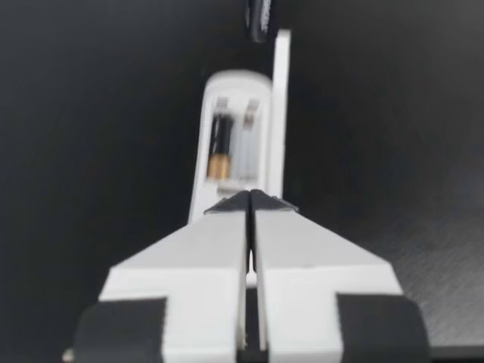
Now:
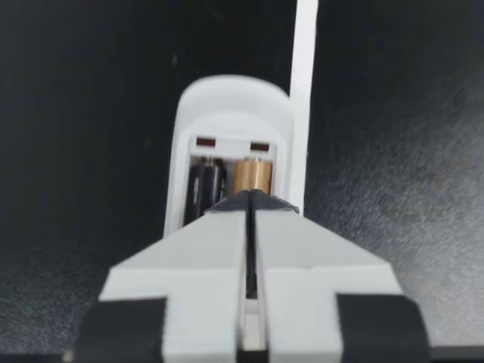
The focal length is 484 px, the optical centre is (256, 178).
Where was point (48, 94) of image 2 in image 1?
[125, 83]
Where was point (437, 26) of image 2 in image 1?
[364, 47]
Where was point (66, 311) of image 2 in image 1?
[132, 206]
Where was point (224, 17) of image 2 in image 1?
[234, 42]
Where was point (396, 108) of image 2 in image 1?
[341, 91]
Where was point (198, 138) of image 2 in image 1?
[218, 98]
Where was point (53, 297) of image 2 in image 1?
[123, 198]
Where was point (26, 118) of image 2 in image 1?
[111, 96]
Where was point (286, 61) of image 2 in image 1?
[272, 65]
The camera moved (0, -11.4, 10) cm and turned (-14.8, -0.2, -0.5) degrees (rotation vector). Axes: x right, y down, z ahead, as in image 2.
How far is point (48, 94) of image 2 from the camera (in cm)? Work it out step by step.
In image 1: (125, 83)
Lens distortion: small
With the camera's turn undone = (125, 83) rotated by (14.8, 0.2, 0.5) degrees = (116, -58)
Disparity in y = -58 - 94 = -152 px
Pixels from centre = -58 - 178 = -236 px
Depth = (focal length × move down - pixels from centre × move ahead) / disparity = (484 × (-11.4) - (-236) × 10) / (-152) = (-5517.6 - (-2360)) / (-152) = -3157.6 / (-152) = 20.8 cm
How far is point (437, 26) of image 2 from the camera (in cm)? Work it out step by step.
In image 1: (364, 47)
Lens distortion: small
With the camera's turn undone = (364, 47) rotated by (14.8, 0.2, 0.5) degrees = (380, -100)
Disparity in y = -100 - 26 = -126 px
Pixels from centre = -100 - 178 = -278 px
Depth = (focal length × move down - pixels from centre × move ahead) / disparity = (484 × (-11.4) - (-278) × 10) / (-126) = (-5517.6 - (-2780)) / (-126) = -2737.6 / (-126) = 21.7 cm
